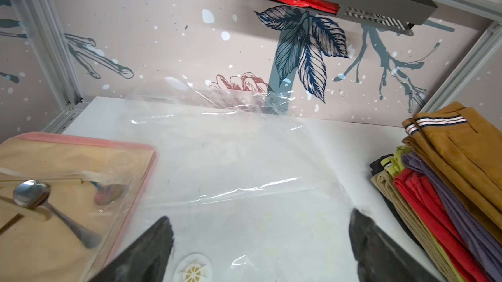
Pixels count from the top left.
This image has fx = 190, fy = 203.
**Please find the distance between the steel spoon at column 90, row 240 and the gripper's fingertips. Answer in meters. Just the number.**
0.337

